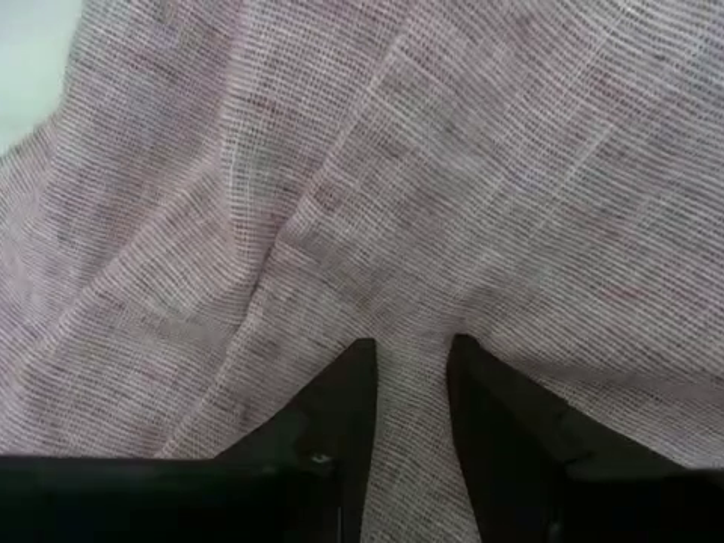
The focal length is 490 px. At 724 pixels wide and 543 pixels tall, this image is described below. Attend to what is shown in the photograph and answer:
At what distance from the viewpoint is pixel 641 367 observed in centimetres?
9.3

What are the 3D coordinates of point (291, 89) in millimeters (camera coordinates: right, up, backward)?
(-15, 39, -106)

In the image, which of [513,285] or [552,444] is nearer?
[552,444]

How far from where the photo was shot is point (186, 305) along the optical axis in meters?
0.113

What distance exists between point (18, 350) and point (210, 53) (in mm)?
88

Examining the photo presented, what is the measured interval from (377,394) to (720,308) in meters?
0.066

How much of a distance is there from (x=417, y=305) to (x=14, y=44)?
0.134m

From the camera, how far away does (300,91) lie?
0.347ft

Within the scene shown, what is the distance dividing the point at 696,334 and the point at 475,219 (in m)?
0.045

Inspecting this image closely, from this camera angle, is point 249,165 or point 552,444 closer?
point 552,444

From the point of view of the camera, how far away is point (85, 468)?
0.114 ft

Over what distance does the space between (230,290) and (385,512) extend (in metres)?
0.059

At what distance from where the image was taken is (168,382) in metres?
0.114

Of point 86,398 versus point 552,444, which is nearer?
point 552,444

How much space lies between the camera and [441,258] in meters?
0.104

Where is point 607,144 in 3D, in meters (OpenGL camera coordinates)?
(0.045, 0.024, -0.091)

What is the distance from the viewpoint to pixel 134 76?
0.117 meters

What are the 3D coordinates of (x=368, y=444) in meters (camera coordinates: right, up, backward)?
(0.001, -0.031, -0.088)

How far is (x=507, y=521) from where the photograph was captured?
0.071 metres

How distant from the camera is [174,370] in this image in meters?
0.114
